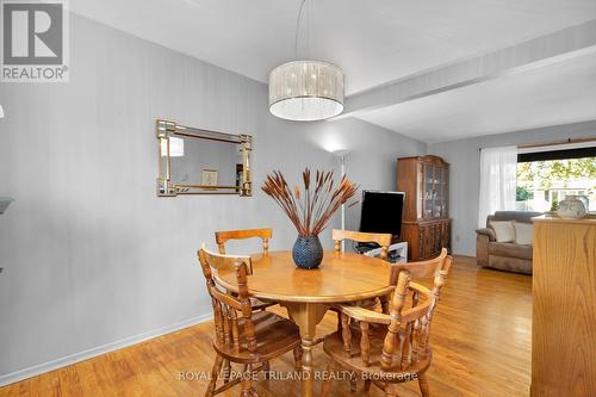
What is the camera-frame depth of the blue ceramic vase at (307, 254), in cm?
171.0
